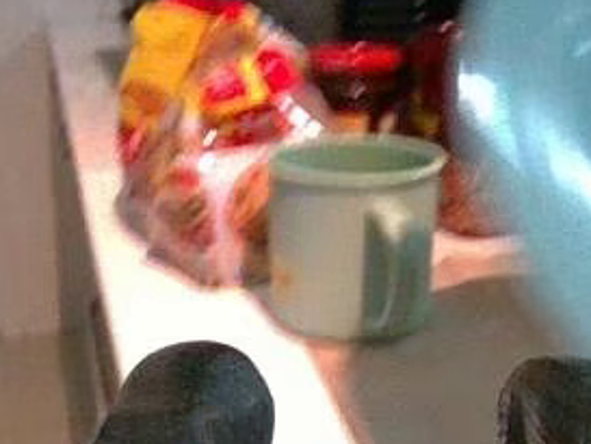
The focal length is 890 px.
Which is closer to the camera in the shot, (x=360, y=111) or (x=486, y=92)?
(x=486, y=92)

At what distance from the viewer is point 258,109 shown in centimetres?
44.4

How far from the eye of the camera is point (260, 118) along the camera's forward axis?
0.45m

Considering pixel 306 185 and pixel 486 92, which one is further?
pixel 306 185

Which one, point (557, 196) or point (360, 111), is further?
point (360, 111)

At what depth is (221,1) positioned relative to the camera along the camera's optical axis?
1.588 feet

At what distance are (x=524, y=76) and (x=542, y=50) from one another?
0.41 inches

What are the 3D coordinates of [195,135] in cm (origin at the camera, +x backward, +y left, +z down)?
(-44.0, 4.9, -4.2)

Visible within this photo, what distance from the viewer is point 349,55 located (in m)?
0.54

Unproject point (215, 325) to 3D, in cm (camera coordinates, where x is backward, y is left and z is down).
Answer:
(-41.5, 3.8, 5.0)

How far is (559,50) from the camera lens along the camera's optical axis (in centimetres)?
21.4

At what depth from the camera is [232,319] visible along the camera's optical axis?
1.383ft

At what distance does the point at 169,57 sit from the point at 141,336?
0.17 meters

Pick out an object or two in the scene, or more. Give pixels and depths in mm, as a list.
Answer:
- red-lidded jar [351, 81]: 533 mm
- pale green mug [351, 234]: 371 mm

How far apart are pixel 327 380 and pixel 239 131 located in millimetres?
146

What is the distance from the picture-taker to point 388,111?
0.54 m

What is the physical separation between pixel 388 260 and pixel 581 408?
0.29 meters

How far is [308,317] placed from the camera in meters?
0.39
